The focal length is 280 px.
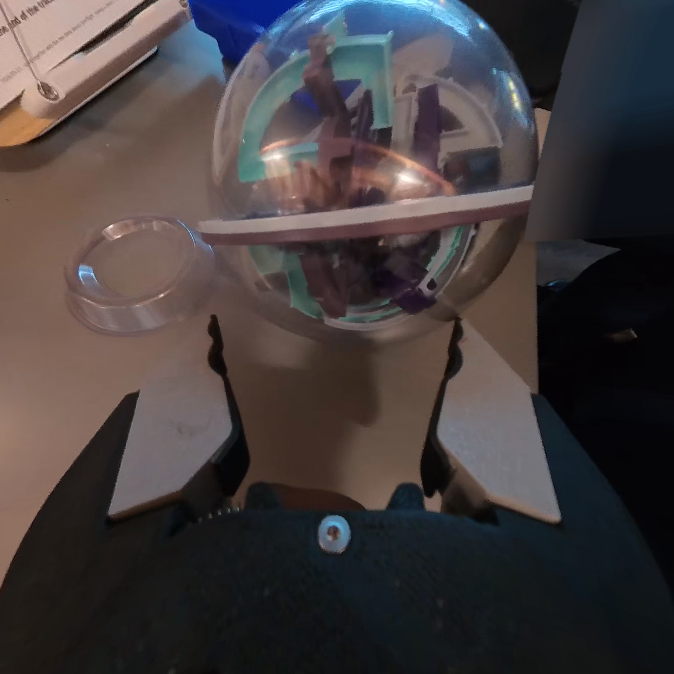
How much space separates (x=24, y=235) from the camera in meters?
0.231

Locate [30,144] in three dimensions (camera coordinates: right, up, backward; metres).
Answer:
(-0.296, 0.186, -0.273)

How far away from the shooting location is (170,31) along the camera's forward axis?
12.03 inches

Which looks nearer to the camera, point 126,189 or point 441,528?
point 441,528

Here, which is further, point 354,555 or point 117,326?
point 117,326

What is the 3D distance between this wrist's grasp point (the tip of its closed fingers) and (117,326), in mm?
165

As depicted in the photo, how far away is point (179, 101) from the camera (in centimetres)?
31.4

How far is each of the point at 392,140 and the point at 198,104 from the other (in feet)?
1.133

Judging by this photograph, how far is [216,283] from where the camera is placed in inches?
8.86

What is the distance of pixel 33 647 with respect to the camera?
0.135 ft

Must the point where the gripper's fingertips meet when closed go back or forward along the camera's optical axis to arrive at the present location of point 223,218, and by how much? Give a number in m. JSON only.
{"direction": "back", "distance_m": 0.038}

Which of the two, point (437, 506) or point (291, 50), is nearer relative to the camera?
point (291, 50)

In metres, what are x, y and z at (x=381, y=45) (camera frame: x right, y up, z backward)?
(0.014, 0.094, -0.091)

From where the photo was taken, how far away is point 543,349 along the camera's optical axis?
0.292 meters

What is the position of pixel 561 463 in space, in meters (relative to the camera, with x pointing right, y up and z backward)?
(0.052, -0.029, -0.065)

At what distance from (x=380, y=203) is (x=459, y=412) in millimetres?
70

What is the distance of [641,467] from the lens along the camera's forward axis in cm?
20.3

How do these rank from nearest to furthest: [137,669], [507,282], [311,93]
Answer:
[137,669], [311,93], [507,282]

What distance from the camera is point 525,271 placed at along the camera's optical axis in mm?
250

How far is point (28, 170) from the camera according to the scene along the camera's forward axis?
0.259 metres

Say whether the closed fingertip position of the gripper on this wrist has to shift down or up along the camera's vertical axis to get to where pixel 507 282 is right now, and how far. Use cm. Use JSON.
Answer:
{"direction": "up", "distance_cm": 3.2}

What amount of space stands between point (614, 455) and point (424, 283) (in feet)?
0.817

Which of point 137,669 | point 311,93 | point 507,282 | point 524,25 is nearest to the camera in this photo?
point 137,669

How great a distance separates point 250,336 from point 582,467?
7.50 inches

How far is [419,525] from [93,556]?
58 mm

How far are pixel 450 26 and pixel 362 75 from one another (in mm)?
35

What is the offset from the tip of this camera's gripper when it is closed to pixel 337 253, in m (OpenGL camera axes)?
(0.001, 0.011, 0.065)
